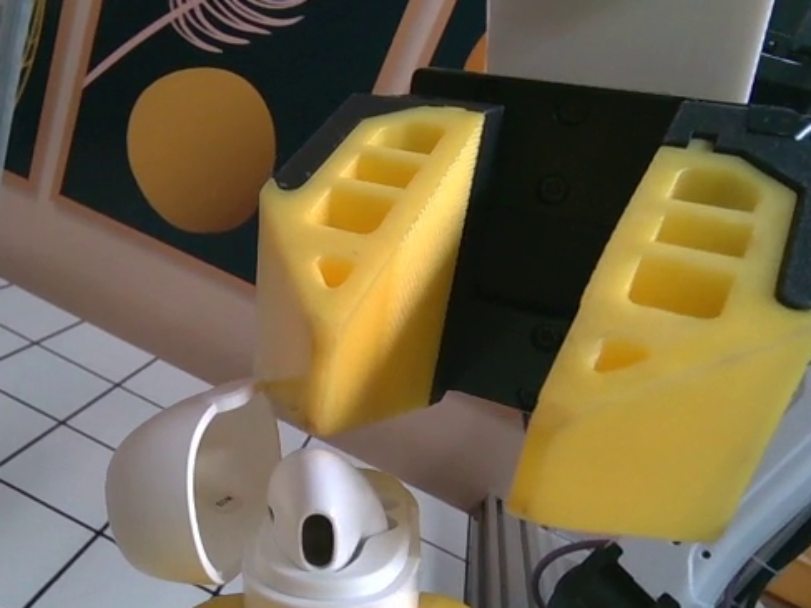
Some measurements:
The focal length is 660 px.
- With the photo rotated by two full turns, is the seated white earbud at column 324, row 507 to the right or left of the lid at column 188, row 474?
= right
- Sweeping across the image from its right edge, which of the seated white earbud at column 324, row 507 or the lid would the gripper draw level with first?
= the seated white earbud
